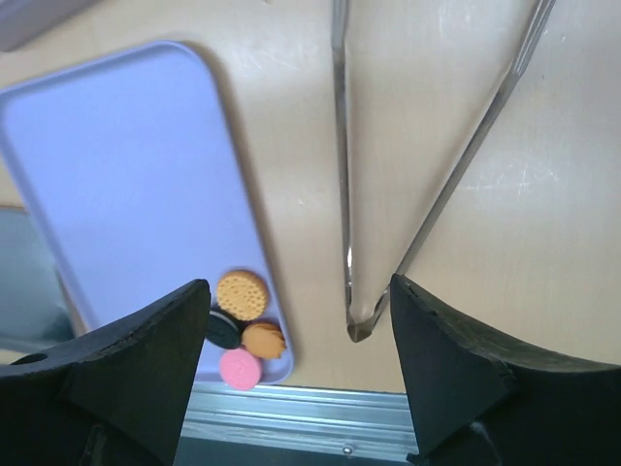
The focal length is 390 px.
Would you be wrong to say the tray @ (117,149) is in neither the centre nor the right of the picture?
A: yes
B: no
B
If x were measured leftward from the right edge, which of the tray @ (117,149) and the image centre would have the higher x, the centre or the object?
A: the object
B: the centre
A
